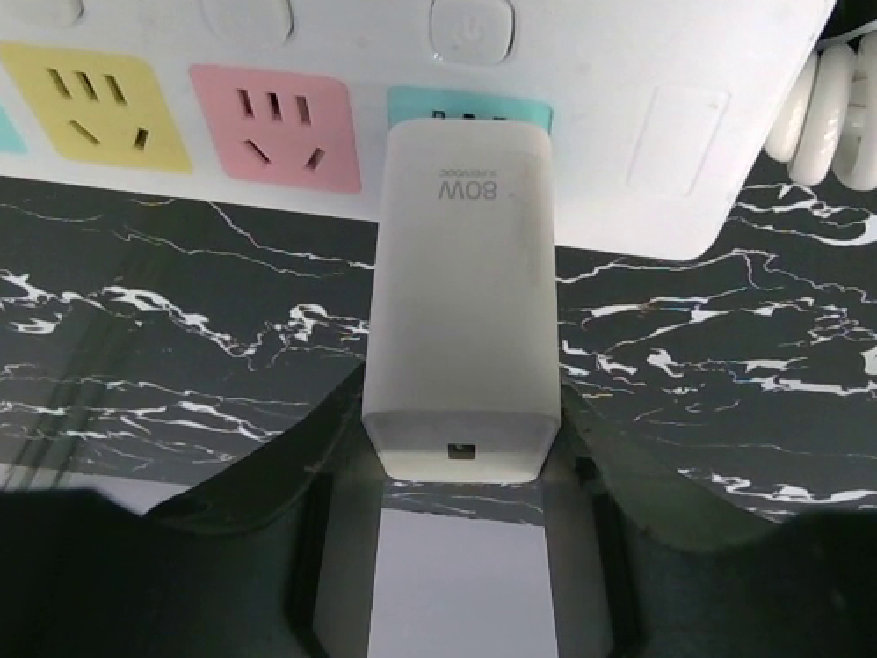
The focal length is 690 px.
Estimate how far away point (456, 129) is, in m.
0.13
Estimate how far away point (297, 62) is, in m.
0.13
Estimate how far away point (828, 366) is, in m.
0.26
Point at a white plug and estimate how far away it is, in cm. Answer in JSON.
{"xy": [463, 345], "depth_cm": 11.4}
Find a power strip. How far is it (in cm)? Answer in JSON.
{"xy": [159, 27], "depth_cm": 13.1}
